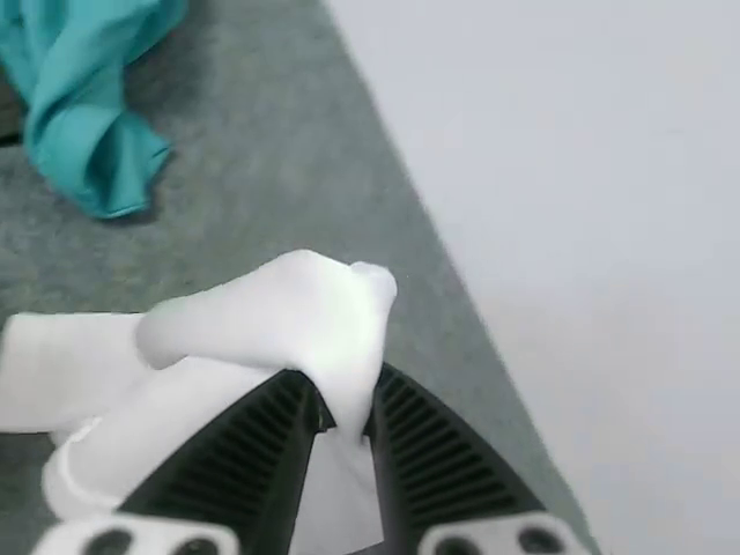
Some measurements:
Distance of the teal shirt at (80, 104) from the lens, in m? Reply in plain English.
Along the camera's viewing axis, the teal shirt at (80, 104) is 0.302 metres out.
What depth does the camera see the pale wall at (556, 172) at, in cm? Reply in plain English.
From the lens, the pale wall at (556, 172) is about 38.9 centimetres away.
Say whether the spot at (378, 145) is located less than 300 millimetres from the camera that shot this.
No
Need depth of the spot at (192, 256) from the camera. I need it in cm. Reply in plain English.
The camera is separated from the spot at (192, 256) by 34.5 centimetres.
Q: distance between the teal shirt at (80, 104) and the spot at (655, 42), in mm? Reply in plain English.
As the crow flies, the teal shirt at (80, 104) to the spot at (655, 42) is 343 millimetres.
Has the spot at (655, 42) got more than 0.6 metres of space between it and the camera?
No
